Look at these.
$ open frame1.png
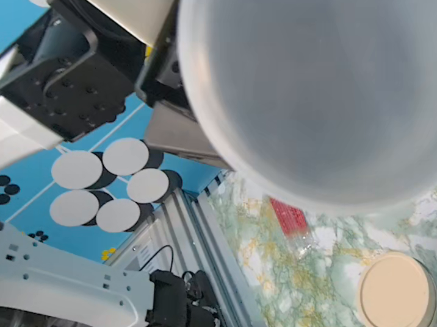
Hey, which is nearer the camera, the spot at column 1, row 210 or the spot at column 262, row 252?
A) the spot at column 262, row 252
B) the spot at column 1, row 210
A
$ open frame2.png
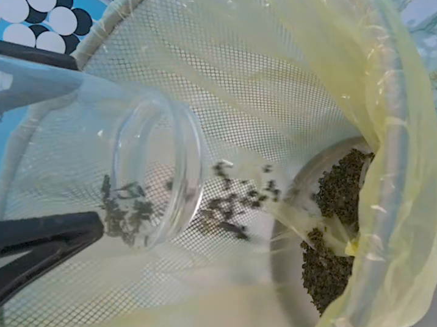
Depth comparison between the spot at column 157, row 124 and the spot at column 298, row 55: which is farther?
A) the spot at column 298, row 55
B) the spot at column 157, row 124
A
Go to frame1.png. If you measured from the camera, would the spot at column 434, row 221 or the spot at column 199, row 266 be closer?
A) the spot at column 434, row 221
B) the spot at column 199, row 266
A
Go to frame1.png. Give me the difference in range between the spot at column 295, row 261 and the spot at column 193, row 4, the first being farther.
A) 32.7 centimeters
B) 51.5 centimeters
B
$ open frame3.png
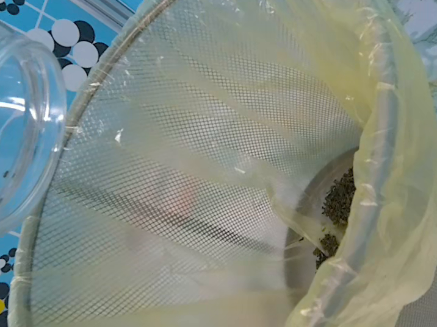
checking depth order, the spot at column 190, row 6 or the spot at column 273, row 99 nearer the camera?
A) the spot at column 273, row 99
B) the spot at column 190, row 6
B
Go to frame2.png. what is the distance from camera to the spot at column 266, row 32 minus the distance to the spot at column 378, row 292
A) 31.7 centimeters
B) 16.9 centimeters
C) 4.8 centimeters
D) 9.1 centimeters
B
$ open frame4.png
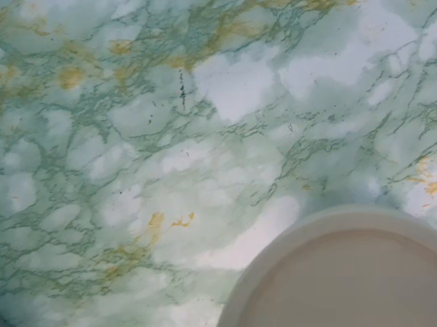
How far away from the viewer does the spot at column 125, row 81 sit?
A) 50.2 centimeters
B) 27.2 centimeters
B
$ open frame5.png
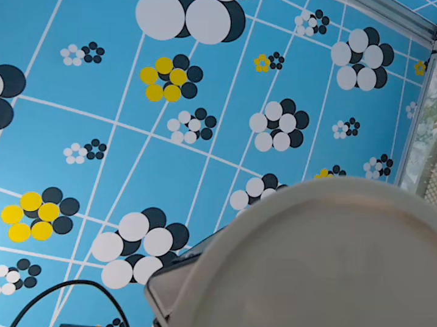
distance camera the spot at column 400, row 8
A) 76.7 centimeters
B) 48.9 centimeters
A
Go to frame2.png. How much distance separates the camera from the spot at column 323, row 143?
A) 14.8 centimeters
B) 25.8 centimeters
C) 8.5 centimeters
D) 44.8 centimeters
D
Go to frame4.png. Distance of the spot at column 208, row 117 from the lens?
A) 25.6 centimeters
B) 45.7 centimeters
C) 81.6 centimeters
A
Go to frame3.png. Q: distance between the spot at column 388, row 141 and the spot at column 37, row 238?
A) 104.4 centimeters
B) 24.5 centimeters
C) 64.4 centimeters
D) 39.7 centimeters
B
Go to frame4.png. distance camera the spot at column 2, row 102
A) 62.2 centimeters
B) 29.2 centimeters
B
